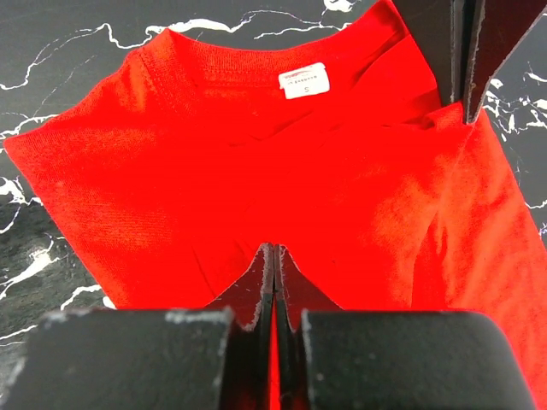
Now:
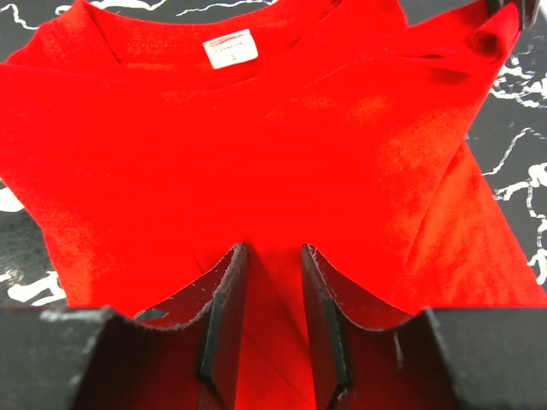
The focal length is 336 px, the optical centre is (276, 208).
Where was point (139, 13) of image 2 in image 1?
[219, 35]
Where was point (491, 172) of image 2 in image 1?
[540, 205]
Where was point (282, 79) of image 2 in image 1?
[355, 109]
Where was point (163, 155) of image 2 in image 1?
[246, 179]
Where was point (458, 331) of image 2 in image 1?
on the gripper
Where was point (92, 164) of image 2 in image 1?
[184, 185]
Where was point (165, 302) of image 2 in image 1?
on the gripper
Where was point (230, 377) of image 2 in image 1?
on the gripper
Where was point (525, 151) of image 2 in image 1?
out of view
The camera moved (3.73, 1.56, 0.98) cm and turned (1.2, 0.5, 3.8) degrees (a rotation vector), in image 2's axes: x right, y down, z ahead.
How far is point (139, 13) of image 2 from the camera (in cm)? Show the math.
Match in image 1: (219, 35)
Lens distortion: small
Corrected for the turn = (219, 35) rotated by (-1.2, -0.5, -3.8) degrees = (206, 48)
Parallax in x = 206 - 139 = 67 px
Pixels from centre = 206 - 276 = -70 px
Depth = (focal length × move right - pixels from centre × move ahead) / parallax = (336 × 3.73 - (-70) × 0.98) / 67 = (1253.28 - (-68.6)) / 67 = 1321.88 / 67 = 19.7 cm
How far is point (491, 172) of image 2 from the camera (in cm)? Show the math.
Match in image 1: (540, 205)
Lens distortion: small
Corrected for the turn = (540, 205) rotated by (-1.2, -0.5, -3.8) degrees = (535, 195)
Parallax in x = 535 - 491 = 44 px
Pixels from centre = 535 - 276 = 259 px
Depth = (focal length × move right - pixels from centre × move ahead) / parallax = (336 × 3.73 - 259 × 0.98) / 44 = (1253.28 - 253.82) / 44 = 999.46 / 44 = 22.7 cm
